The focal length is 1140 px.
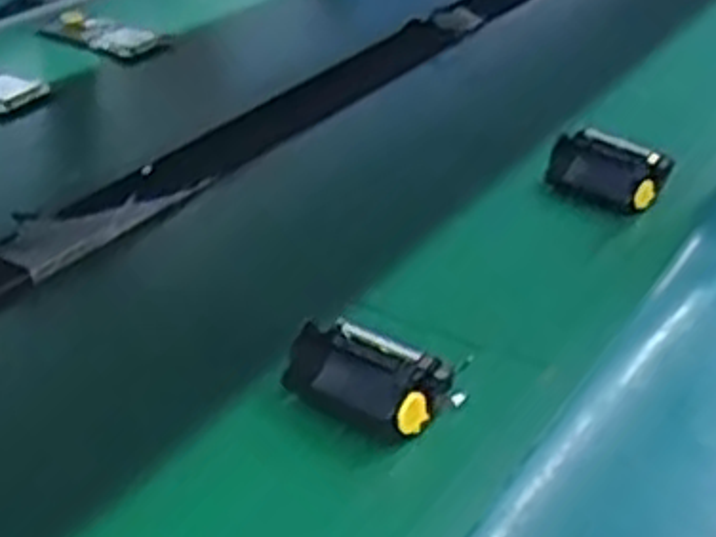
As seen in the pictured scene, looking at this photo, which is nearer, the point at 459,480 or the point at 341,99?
the point at 459,480

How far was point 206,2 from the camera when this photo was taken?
1.51 m

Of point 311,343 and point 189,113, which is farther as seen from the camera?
point 189,113

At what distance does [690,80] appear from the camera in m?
1.04

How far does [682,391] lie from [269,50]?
1062mm

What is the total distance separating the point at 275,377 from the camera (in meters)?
0.58

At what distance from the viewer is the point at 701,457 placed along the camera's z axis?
0.56m

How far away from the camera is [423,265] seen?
28.85 inches

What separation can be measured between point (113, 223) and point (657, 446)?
35.7 cm

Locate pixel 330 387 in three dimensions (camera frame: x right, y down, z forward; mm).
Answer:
(-14, 60, 573)

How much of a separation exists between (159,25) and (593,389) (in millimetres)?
1074

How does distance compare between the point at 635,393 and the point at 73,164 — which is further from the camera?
the point at 73,164

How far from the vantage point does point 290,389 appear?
22.49 inches

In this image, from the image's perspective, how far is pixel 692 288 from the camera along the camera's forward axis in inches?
27.30

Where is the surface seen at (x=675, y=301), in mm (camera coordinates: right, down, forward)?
(186, 20, 690)

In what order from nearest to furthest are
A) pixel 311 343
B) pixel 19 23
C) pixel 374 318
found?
pixel 311 343 < pixel 374 318 < pixel 19 23

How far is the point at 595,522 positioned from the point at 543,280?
246 mm

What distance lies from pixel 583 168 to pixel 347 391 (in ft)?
1.01

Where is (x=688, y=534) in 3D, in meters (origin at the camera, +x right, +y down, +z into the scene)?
(0.144, 0.116, 0.514)

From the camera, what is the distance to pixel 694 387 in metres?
0.60

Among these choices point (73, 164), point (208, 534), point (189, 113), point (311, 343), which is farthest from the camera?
point (189, 113)

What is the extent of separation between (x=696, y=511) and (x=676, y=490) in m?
0.01

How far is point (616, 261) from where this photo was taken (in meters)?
0.74
